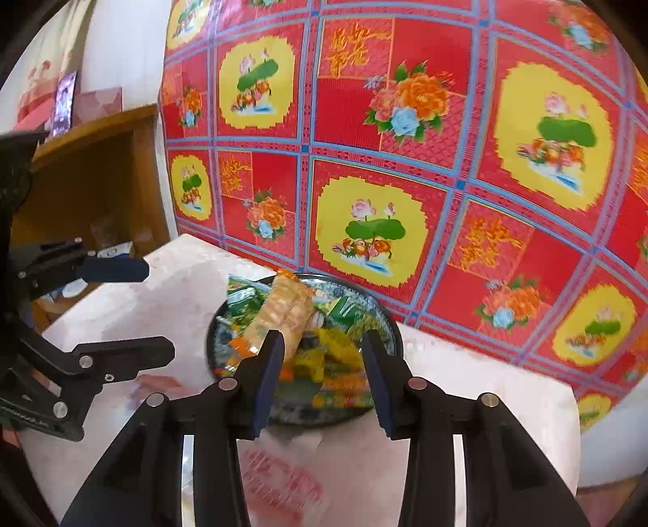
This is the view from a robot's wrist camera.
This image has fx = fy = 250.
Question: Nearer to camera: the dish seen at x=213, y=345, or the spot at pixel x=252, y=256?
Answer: The dish seen at x=213, y=345 is nearer.

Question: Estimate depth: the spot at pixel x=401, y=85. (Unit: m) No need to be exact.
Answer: Depth: 0.15 metres.

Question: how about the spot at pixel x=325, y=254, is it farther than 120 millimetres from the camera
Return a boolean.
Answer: True

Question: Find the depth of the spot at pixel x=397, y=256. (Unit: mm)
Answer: The spot at pixel x=397, y=256 sits about 234 millimetres away.

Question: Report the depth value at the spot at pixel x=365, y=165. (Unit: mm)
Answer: Maybe 204 millimetres.

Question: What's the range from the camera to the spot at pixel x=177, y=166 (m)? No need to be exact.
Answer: 0.33 metres or so.

